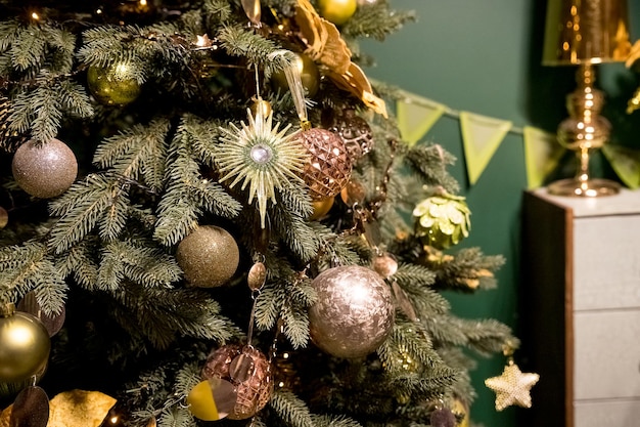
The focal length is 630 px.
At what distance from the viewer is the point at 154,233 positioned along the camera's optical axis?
72 centimetres

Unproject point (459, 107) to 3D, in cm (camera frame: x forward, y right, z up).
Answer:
(152, 34, 26)

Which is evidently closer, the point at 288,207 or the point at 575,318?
the point at 288,207

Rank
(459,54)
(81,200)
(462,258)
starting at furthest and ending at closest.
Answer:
(459,54)
(462,258)
(81,200)

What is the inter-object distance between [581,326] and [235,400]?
809mm

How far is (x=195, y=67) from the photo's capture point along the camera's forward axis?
812mm

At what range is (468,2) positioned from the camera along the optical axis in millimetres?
1479

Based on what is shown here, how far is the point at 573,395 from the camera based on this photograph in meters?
1.28

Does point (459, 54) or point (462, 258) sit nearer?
point (462, 258)

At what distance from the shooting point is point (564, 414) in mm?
1299

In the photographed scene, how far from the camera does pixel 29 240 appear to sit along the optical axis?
2.67ft

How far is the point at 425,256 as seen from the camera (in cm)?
112

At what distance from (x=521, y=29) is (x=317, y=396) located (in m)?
1.03

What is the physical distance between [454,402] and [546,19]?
0.89 metres

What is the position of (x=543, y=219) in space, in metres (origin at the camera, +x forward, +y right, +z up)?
(1.40, 0.50, -0.01)

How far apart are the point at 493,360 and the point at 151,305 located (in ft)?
3.53

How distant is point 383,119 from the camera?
3.69 feet

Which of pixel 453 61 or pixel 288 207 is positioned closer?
pixel 288 207

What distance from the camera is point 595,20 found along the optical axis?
1.31 metres

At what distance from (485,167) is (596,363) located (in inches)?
20.6

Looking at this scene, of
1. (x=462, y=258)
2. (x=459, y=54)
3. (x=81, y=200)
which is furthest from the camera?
(x=459, y=54)

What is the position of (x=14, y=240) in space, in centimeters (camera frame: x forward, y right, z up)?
(84, -41, -4)

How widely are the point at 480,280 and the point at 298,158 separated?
2.16 ft
